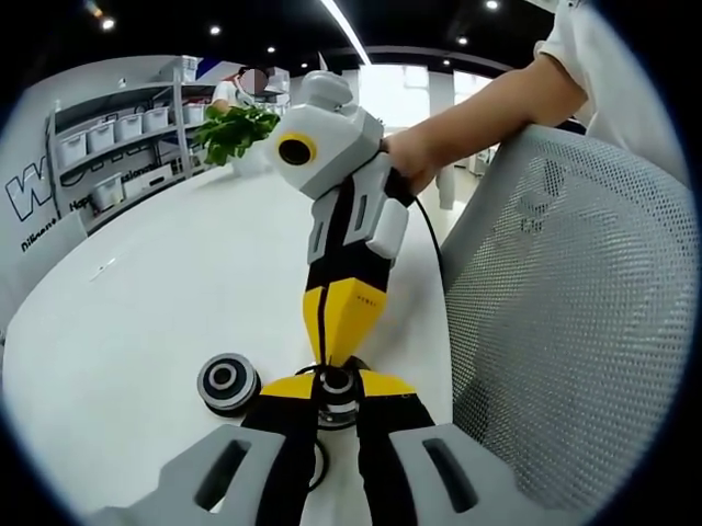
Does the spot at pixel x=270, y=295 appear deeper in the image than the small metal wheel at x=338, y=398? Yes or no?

yes

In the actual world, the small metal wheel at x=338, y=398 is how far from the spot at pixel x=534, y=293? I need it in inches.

6.2 inches

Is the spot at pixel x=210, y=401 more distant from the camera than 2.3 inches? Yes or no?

yes

